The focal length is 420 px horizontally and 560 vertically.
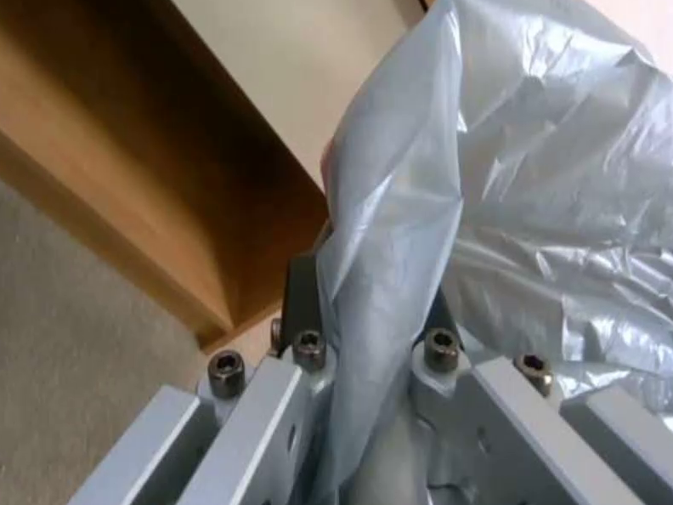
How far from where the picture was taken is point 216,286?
548 mm

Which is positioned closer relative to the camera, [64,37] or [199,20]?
[199,20]

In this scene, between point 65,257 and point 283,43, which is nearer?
point 283,43

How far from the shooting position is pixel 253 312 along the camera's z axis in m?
0.54

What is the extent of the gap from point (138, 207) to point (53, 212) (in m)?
0.09

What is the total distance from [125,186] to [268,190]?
0.23 metres

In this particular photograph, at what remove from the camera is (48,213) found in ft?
1.46

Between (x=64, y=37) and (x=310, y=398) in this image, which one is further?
(x=64, y=37)

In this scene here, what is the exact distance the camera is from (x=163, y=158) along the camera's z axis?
535mm

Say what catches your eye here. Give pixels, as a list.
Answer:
- bag [381, 272]

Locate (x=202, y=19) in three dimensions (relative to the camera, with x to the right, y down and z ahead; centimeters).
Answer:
(-10.1, -13.2, 30.4)

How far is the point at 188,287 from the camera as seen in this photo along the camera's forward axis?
50.8cm

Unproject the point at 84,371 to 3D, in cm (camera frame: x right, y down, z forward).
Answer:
(-27.5, 9.8, 43.9)

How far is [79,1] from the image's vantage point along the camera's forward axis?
1.600 ft

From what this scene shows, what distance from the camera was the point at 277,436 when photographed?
3.05 inches

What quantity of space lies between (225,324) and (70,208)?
0.21 meters

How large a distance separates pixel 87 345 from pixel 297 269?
0.42 meters

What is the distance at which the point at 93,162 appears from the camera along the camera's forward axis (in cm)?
44.6
